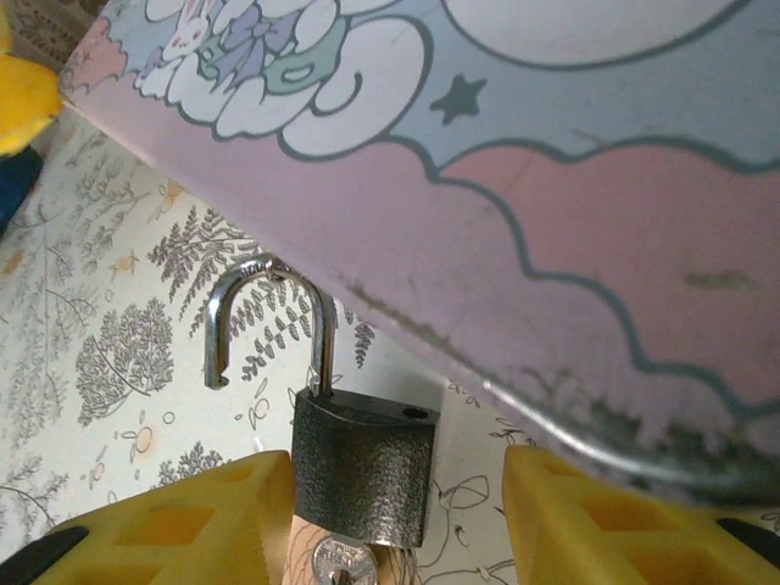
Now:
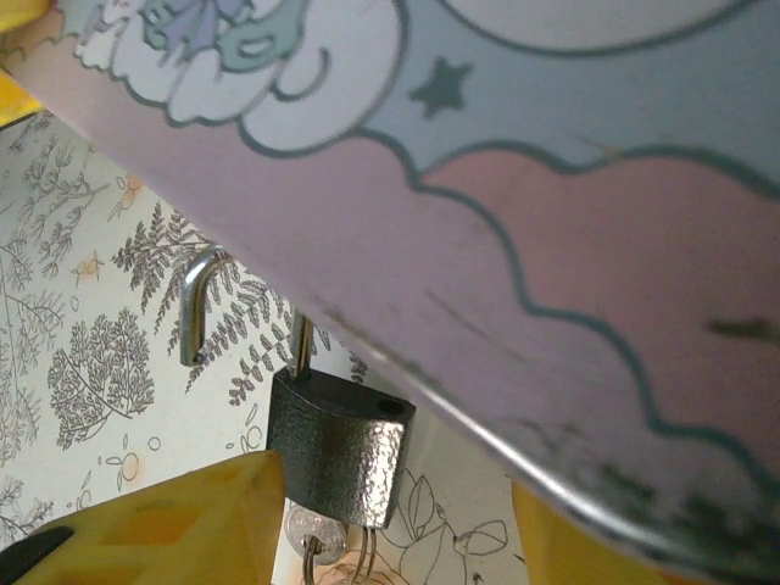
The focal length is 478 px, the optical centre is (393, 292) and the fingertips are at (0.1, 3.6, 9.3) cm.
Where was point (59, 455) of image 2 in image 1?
[78, 431]
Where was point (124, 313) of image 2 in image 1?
[153, 302]
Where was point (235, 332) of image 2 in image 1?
[253, 315]
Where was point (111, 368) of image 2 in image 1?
[135, 351]
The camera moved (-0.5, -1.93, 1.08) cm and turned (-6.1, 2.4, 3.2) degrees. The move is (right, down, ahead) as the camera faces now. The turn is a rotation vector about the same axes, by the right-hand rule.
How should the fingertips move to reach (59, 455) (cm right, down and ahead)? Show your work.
Match in image 1: (78, 431)
Lens distortion: small
Corrected for the turn = (78, 431) rotated by (6.1, -2.4, -3.2) degrees = (65, 398)
Disparity in y = 398 - 455 = -57 px
Pixels from centre = 398 - 292 = 106 px
Depth = (focal length * move down - pixels from centre * move ahead) / disparity = (478 * (-1.93) - 106 * 1.08) / (-57) = (-922.54 - 114.48) / (-57) = -1037.02 / (-57) = 18.2 cm
Right of the camera ~ -12.9 cm
Down from the camera ~ 6.3 cm
Offset = (right, down, depth) - fingertips = (-12.9, 6.3, 18.2) - (0.1, 3.6, 9.3) = (-13.0, 2.7, 8.9) cm
If I closed now, would that point be between the fingertips? no
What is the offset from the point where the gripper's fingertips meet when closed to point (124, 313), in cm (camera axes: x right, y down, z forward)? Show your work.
Match in image 1: (153, 302)
Lens distortion: small
Corrected for the turn = (153, 302) rotated by (6.1, -2.4, -3.2) degrees = (126, 265)
Disparity in y = 265 - 313 = -48 px
Pixels from centre = 265 - 292 = -27 px
Depth = (focal length * move down - pixels from centre * move ahead) / disparity = (478 * (-1.93) - (-27) * 1.08) / (-48) = (-922.54 - (-29.16)) / (-48) = -893.38 / (-48) = 18.6 cm
Right of the camera ~ -10.6 cm
Down from the camera ~ 0.9 cm
Offset = (right, down, depth) - fingertips = (-10.6, 0.9, 18.6) - (0.1, 3.6, 9.3) = (-10.7, -2.7, 9.3) cm
If I closed now, would that point be between the fingertips? no
